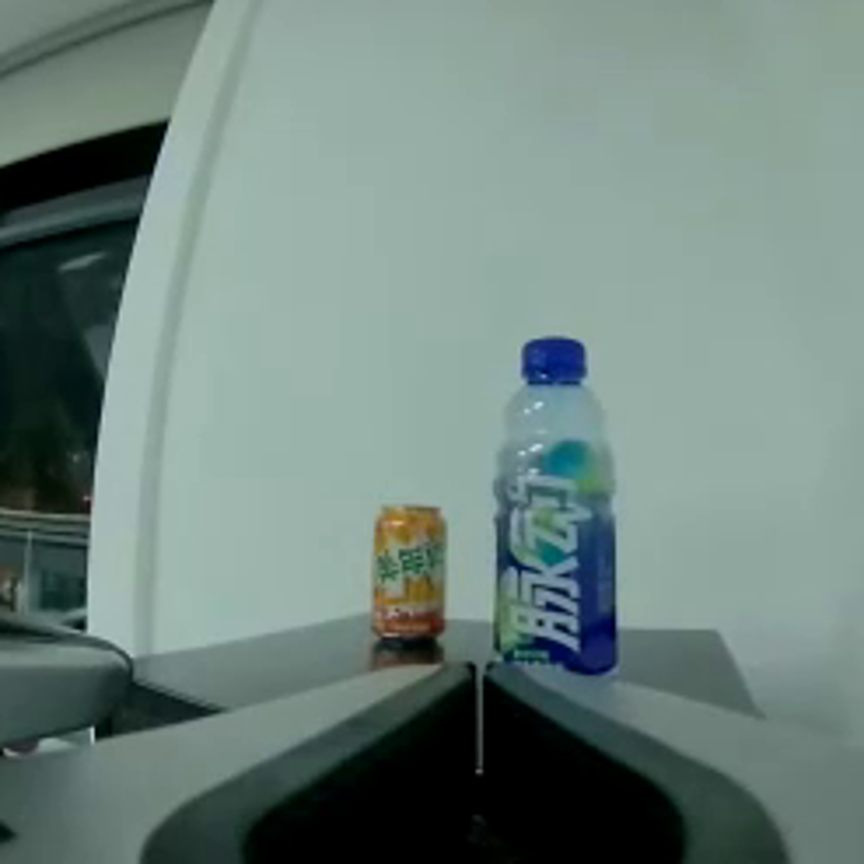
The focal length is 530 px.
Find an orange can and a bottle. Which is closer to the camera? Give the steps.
Orange can: at (404, 575), depth: about 41.8 cm
Bottle: at (561, 508), depth: about 27.3 cm
Compare the depths: 27.3 < 41.8
Answer: bottle
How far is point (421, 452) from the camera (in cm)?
66.7
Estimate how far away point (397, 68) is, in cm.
81.3
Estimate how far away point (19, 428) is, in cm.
100.2
